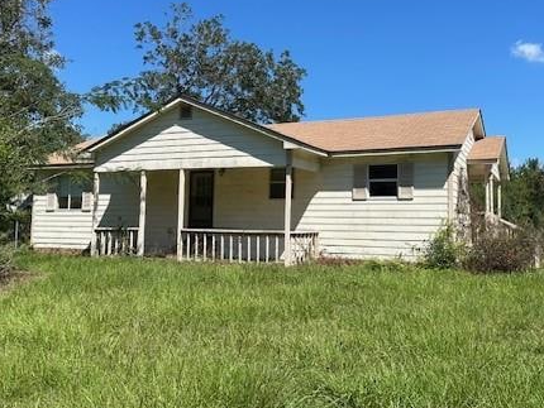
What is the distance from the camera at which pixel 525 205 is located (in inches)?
1207

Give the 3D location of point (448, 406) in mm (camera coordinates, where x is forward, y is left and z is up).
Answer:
(3995, -1173, -1344)

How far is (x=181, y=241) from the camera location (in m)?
15.5

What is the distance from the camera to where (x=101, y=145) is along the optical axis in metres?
16.5

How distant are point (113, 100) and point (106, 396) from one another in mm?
10040

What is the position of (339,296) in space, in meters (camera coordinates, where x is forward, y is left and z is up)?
(8.78, -1.00, -1.36)

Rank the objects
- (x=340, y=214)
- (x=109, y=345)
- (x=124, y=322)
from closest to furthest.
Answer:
(x=109, y=345) → (x=124, y=322) → (x=340, y=214)

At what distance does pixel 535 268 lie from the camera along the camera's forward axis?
13.4m

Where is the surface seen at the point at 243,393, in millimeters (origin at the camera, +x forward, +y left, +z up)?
(4086, 195, -1297)

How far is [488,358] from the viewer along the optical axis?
5.16 metres

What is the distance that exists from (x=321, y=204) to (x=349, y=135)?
224cm

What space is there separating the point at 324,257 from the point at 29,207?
10.8m

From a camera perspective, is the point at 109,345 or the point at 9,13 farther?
the point at 9,13

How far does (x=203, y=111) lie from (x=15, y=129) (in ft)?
15.7

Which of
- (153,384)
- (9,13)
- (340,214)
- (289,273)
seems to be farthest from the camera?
(9,13)

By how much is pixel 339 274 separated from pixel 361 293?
2.73 meters

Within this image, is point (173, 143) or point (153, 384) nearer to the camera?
point (153, 384)

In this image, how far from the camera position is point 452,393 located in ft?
13.7

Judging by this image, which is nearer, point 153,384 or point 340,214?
point 153,384

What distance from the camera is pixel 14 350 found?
527 cm

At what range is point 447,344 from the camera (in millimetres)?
5612

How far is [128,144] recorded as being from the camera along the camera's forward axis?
54.1 feet

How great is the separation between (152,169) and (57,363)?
457 inches
